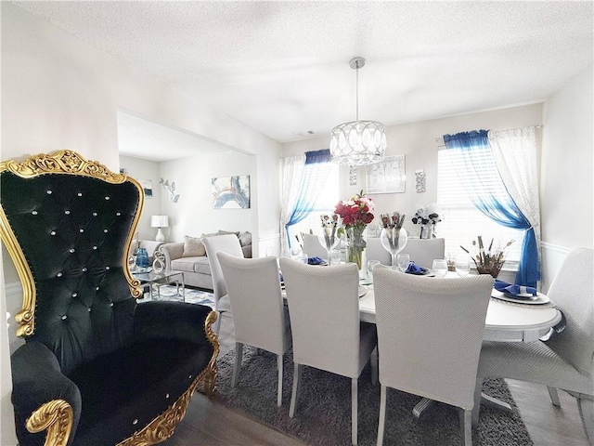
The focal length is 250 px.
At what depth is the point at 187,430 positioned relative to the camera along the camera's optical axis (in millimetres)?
1493

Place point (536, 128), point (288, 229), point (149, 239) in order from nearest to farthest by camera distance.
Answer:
1. point (536, 128)
2. point (288, 229)
3. point (149, 239)

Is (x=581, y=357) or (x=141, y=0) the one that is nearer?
(x=581, y=357)

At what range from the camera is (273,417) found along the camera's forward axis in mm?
1575

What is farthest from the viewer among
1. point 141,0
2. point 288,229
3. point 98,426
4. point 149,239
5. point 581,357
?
point 149,239

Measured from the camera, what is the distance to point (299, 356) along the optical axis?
157cm

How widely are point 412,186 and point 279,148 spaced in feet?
7.81

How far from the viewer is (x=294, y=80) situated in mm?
2441

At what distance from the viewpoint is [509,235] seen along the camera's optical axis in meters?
3.30

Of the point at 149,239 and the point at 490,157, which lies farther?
the point at 149,239

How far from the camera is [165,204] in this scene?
19.6 ft

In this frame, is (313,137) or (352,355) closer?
(352,355)

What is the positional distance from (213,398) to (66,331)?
1.00m

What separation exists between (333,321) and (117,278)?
1.42 meters

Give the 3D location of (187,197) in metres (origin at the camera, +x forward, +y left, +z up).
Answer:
(5.71, 2.48, 0.58)

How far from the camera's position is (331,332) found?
143 centimetres

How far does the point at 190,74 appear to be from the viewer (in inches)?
92.7

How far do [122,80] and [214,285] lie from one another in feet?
6.30

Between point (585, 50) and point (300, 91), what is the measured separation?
2356 millimetres

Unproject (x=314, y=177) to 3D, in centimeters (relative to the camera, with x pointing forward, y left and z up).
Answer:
(436, -30, 78)

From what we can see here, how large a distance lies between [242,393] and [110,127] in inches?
90.2

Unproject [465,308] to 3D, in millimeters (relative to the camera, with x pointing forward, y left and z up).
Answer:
(1064, -709, -357)

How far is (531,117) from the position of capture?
10.2 ft
